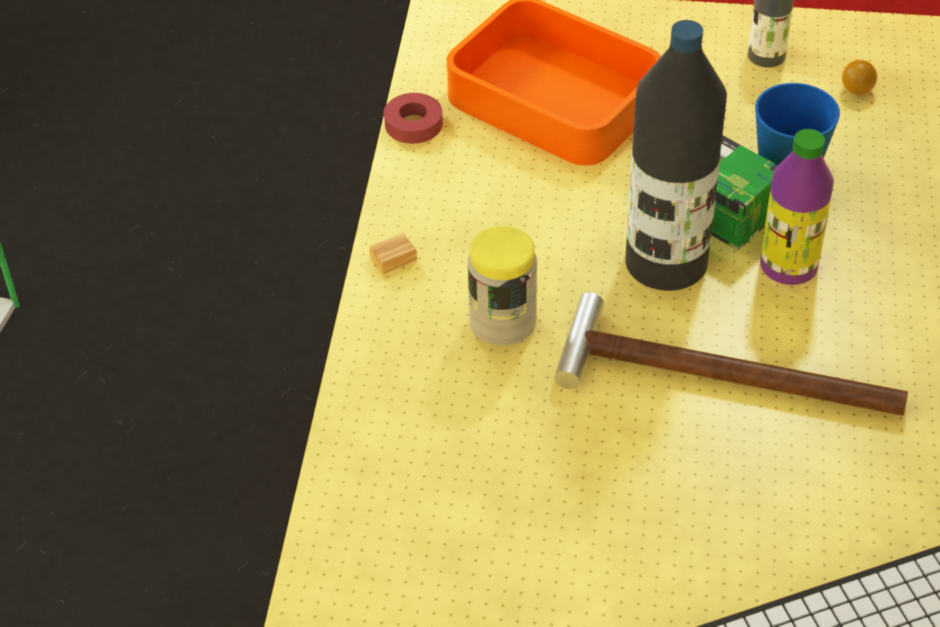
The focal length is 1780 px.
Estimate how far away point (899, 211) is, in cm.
194.0
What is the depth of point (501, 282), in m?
1.748
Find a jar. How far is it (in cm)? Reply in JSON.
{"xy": [502, 285], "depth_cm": 174.8}
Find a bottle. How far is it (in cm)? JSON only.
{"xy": [675, 164], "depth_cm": 173.5}
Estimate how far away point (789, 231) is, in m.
1.814
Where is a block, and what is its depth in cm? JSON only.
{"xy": [393, 252], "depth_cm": 188.6}
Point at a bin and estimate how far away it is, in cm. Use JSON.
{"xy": [550, 79], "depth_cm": 209.5}
